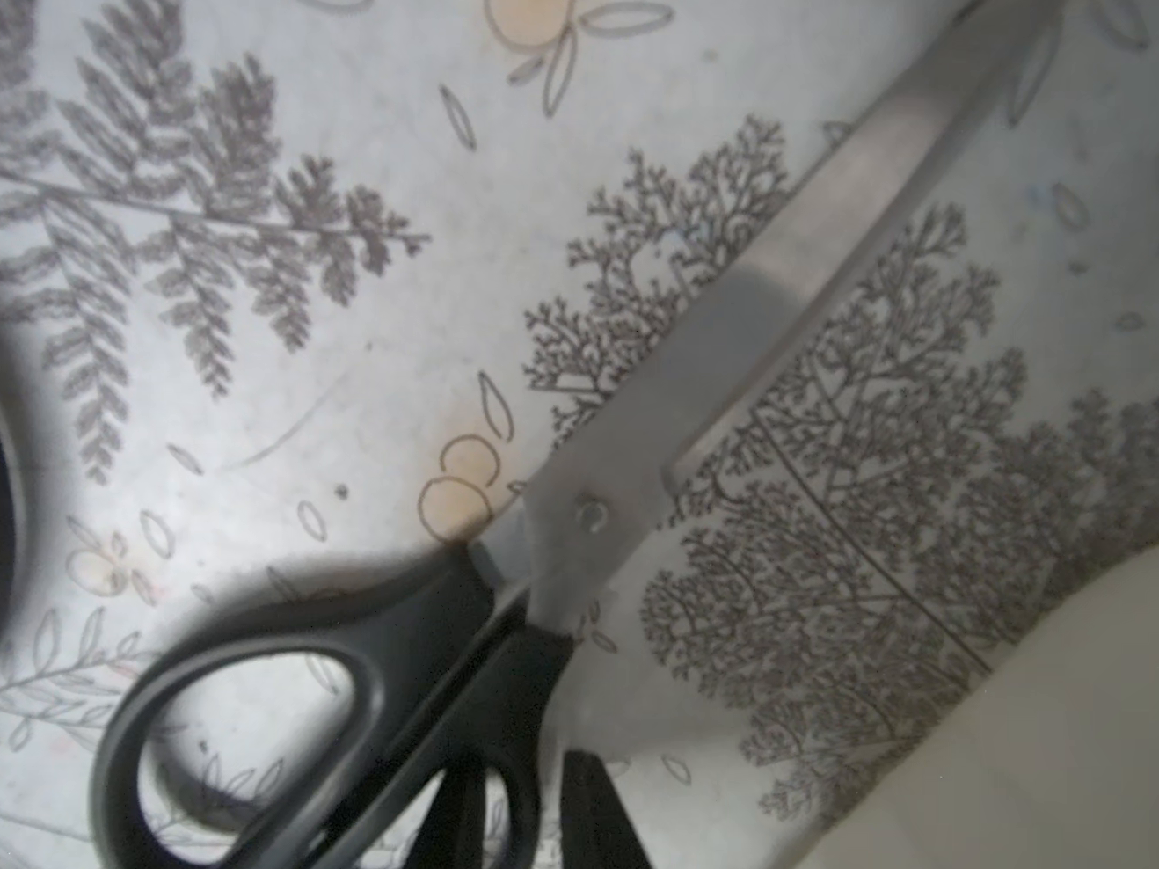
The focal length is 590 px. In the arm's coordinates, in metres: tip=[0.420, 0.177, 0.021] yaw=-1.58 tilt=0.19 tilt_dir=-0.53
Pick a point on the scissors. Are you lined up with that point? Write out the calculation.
Scissors: pixel (451, 642)
Where the gripper would land: (525, 787)
Error right in the image ≈ -0.011 m
Error up in the image ≈ 0.027 m
Image right, in the arm's axes = (cos(yaw), sin(yaw)) = (cos(-1.58), sin(-1.58)) = (-0.009, -1.000)
Image up, in the arm's axes = (-sin(yaw), cos(yaw)) = (1.000, -0.009)
Move = error right · image right + error up · image up = -0.011 · (-0.009, -1.000) + 0.027 · (1.000, -0.009) = (0.027, 0.011) m
Goal = tip + move = (0.420, 0.177) + (0.027, 0.011) = (0.447, 0.188) m
Length of the move = √(0.027² + 0.011²) = 0.029 m
Lined up (within 0.02 m)? 0.029 ≥ 0.02, so no
